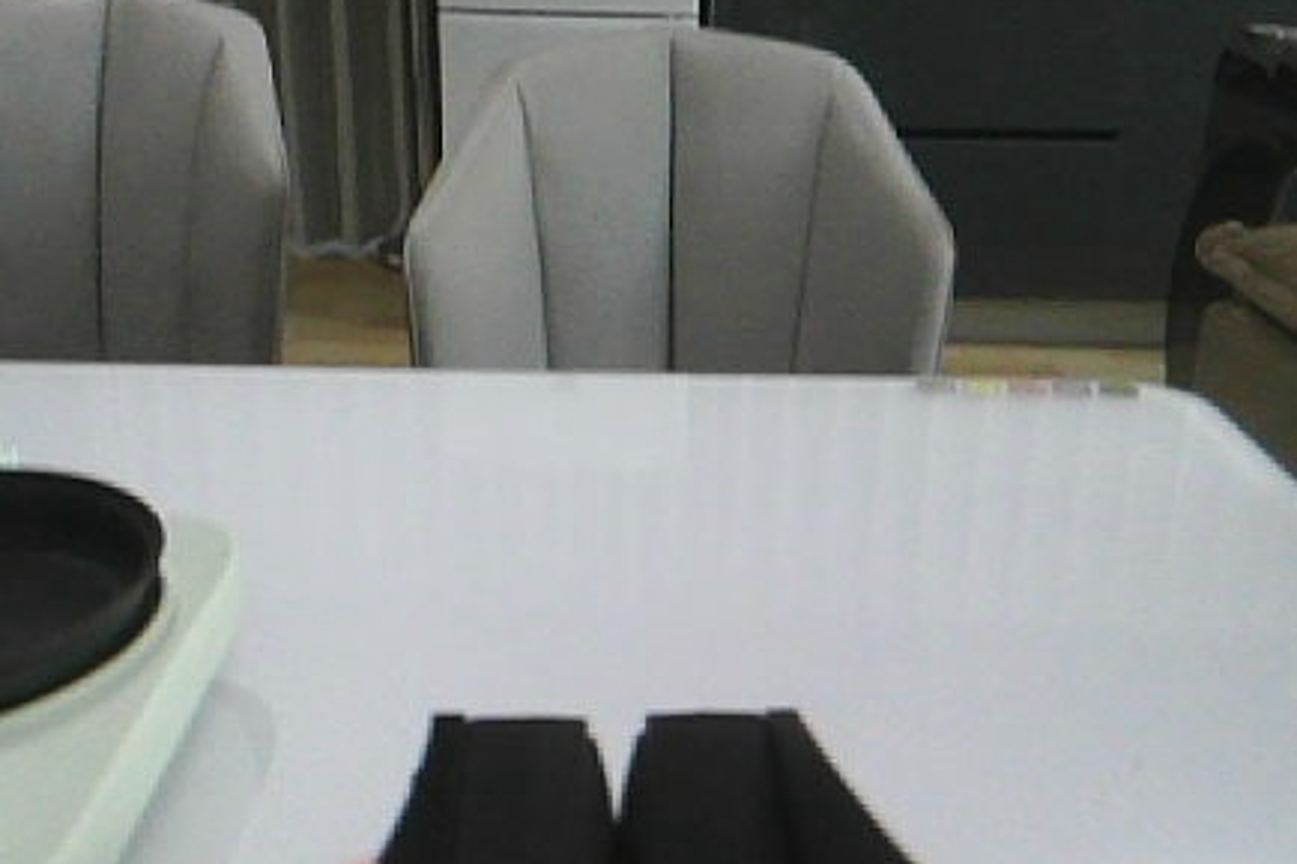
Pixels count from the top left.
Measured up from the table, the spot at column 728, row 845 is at 25.1 cm.
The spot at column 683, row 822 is 25.1 cm above the table.
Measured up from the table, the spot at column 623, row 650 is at 0.0 cm.
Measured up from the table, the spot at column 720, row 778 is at 25.1 cm.
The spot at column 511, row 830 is 25.2 cm above the table.
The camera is 31.5 cm above the table.
